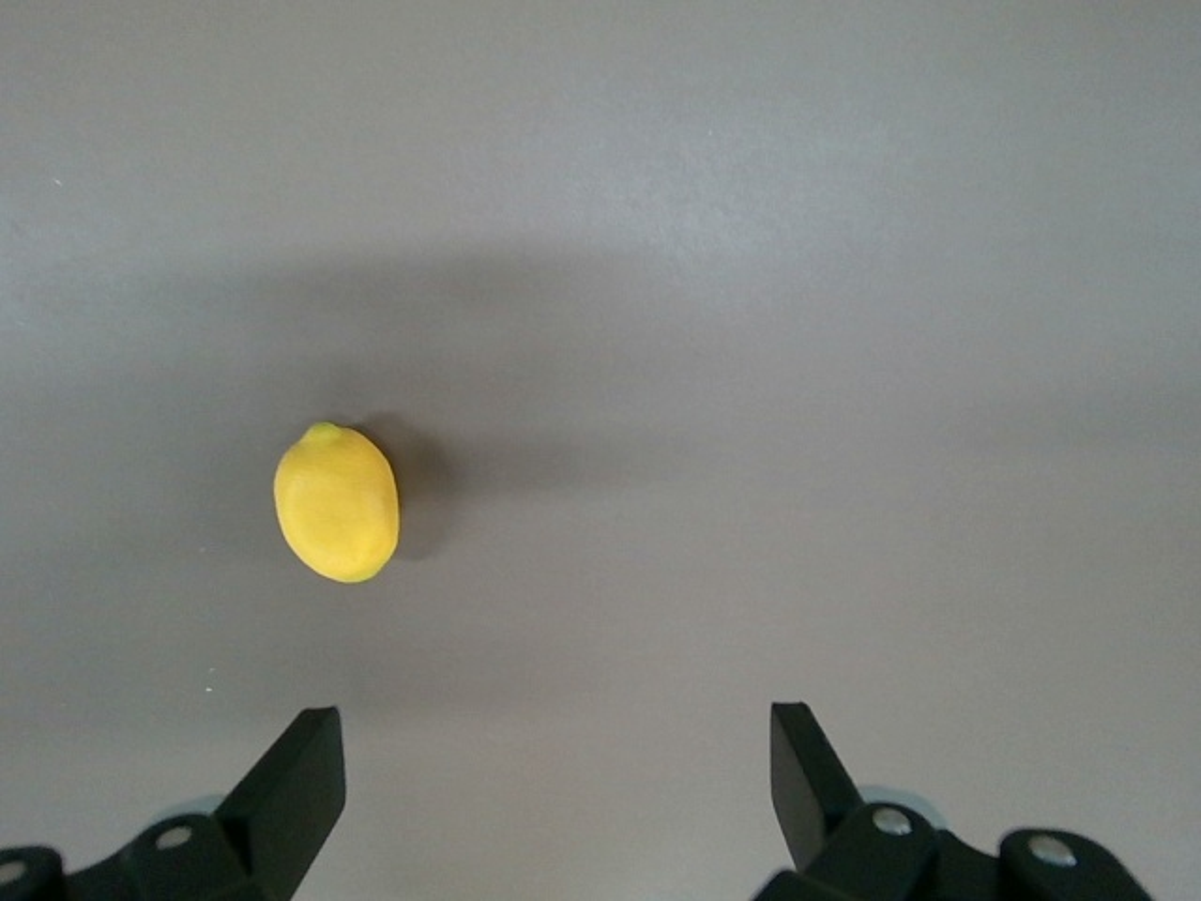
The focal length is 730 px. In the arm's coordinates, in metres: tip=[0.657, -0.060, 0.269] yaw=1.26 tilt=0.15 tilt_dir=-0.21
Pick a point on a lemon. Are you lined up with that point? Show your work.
Lemon: pixel (334, 483)
Where the gripper would land: (574, 435)
Error right in the image ≈ -0.123 m
Error up in the image ≈ -0.009 m
Image right, in the arm's axes = (cos(yaw), sin(yaw)) = (cos(1.26), sin(1.26)) = (0.306, 0.952)
Image up, in the arm's axes = (-sin(yaw), cos(yaw)) = (-0.952, 0.306)
Move = error right × image right + error up × image up = -0.123 × (0.306, 0.952) + (-0.009) × (-0.952, 0.306) = (-0.029, -0.120) m
New position = tip + move = (0.657, -0.060) + (-0.029, -0.120) = (0.628, -0.180) m
Length of the move = √((-0.029)² + (-0.120)²) = 0.123 m
Lined up (within 0.02 m)? 0.123 ≥ 0.02, so no
